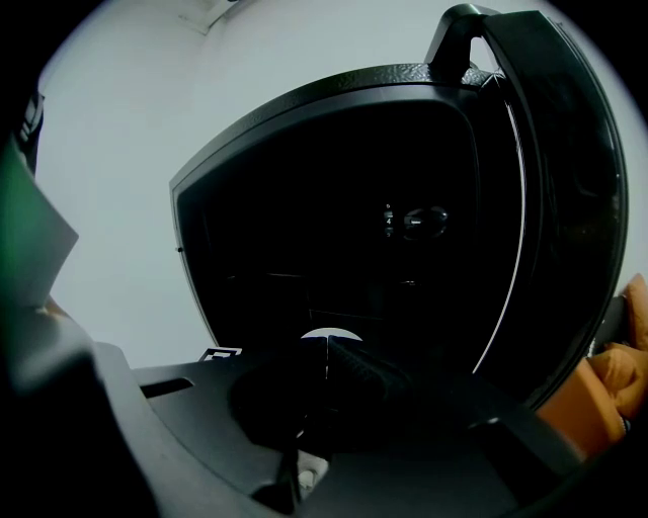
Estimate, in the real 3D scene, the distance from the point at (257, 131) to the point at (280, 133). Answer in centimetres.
2.3 cm

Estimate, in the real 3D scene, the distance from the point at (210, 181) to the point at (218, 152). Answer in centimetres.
4.6 cm

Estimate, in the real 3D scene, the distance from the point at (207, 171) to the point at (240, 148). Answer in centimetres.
5.8 cm

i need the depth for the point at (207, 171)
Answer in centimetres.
12.5 cm

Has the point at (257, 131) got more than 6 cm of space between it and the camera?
yes

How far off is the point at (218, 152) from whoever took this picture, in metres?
0.112 m

